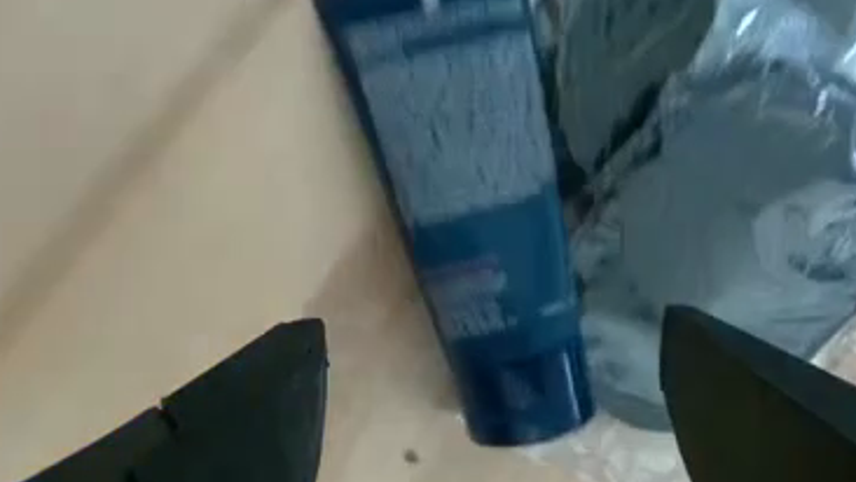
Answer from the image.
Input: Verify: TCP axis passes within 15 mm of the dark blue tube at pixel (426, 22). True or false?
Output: False.
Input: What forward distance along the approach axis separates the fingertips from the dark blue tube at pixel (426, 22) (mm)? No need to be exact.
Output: 63 mm.
